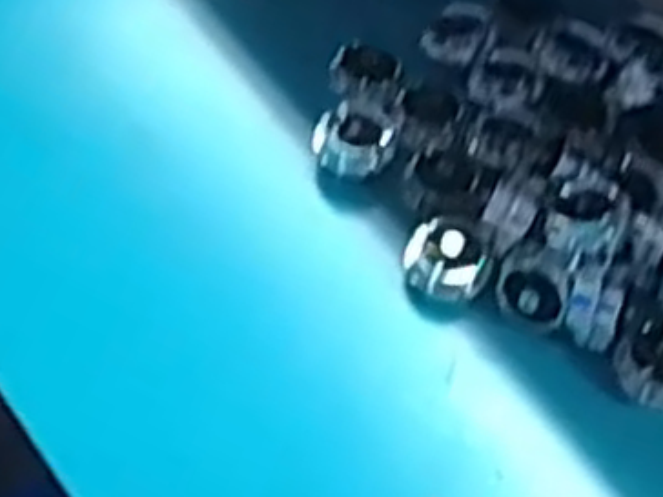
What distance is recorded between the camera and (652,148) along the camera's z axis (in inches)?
16.12

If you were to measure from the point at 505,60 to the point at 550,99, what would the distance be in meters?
0.020

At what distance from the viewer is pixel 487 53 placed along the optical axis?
1.395 ft

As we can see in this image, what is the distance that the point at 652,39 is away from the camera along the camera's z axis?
1.408 ft

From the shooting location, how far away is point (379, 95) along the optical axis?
16.49 inches

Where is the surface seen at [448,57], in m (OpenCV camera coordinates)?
(0.039, -0.064, 0.429)

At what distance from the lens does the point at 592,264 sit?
0.373 metres

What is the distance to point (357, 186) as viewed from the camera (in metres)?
0.408

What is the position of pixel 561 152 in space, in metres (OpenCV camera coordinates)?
(0.070, -0.030, 0.396)

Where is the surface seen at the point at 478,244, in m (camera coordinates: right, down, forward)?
(0.043, -0.001, 0.384)

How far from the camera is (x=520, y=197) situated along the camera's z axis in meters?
0.389

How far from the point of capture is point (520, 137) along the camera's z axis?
0.406m

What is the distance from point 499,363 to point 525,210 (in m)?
0.051

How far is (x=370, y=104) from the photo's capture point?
16.40 inches

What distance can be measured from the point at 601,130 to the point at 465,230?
61 mm

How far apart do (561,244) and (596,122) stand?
56mm

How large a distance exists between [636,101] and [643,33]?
32 mm
